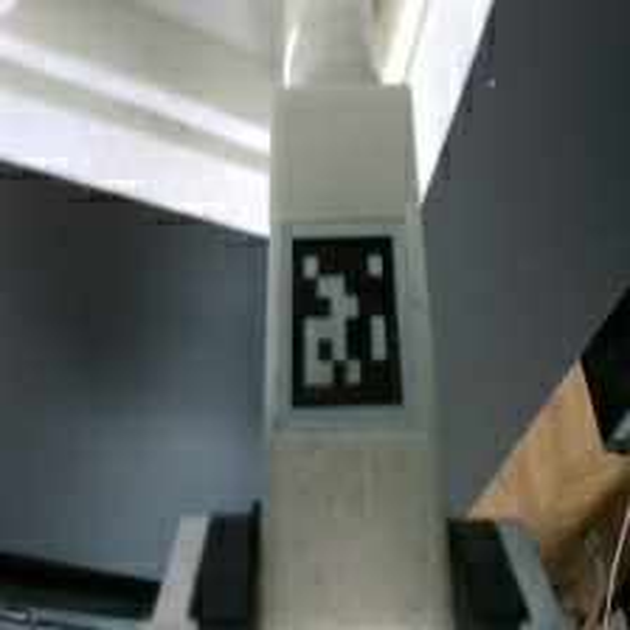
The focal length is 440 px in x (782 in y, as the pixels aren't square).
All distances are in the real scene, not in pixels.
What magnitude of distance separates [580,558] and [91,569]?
2.444 metres

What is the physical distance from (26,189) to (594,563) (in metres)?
2.656

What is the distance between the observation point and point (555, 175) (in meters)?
0.217

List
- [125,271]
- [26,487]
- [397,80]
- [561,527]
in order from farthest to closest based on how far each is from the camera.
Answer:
[561,527] > [26,487] > [125,271] > [397,80]

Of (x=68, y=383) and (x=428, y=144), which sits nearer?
(x=428, y=144)

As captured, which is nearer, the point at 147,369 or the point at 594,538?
the point at 147,369

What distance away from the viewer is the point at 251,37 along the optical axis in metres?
0.177

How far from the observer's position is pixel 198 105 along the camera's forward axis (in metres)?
0.164

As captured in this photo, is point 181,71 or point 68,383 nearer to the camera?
point 181,71

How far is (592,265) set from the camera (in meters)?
0.248

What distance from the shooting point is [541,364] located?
28.8cm

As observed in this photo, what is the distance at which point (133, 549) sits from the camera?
0.397 metres

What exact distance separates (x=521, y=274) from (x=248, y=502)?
0.746ft

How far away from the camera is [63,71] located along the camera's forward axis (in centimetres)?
15.7

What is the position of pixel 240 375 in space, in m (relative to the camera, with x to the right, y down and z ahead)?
(-0.050, 0.023, 0.283)

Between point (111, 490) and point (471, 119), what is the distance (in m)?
0.301

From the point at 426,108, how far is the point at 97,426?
0.253 metres

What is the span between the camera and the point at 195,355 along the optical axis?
27.2 cm

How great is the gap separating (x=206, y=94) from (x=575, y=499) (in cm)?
220.5

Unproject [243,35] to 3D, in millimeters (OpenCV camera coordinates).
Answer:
(-30, -61, 176)

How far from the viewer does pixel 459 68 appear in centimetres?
15.6

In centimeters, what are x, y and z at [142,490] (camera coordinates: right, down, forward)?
(-13.9, 7.9, 34.8)

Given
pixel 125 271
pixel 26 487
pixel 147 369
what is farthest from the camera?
pixel 26 487
